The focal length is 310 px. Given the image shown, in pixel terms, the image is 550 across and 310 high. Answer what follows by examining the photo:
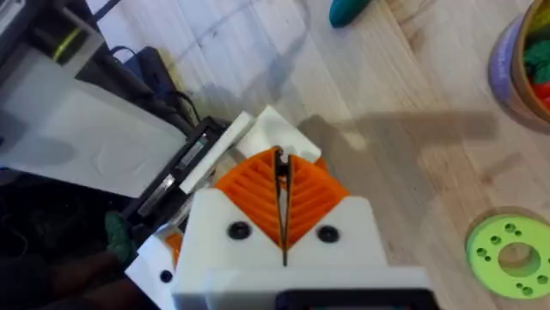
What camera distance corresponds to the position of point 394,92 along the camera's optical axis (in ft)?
1.193

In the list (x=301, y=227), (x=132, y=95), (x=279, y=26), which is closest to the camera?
(x=301, y=227)

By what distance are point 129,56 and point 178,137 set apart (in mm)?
310

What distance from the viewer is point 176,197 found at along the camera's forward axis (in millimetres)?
240

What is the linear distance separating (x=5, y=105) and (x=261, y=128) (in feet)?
0.457

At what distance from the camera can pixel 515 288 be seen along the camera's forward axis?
1.071 feet

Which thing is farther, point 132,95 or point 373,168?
point 373,168

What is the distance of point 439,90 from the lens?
1.148 feet

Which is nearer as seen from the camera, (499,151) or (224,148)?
(224,148)

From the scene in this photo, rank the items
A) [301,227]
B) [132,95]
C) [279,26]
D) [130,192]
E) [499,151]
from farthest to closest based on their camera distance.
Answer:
[279,26] > [499,151] > [132,95] > [130,192] > [301,227]

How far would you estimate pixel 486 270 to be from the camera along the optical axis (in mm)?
333

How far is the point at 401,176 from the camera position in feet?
1.208

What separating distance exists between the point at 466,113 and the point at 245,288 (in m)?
0.337

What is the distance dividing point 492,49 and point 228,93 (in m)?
0.308

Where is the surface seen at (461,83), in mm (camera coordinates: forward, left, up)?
(343, -199, 73)

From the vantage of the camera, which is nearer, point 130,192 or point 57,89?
point 57,89

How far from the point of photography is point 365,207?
0.147 m

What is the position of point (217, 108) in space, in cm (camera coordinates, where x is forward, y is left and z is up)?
(42.8, 8.3, 5.8)

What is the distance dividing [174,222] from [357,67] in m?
0.263

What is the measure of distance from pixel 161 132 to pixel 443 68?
30.6 cm

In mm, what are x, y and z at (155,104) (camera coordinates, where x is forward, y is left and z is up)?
(240, 94, 35)

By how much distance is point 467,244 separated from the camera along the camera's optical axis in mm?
346

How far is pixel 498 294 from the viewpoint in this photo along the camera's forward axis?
0.349 meters
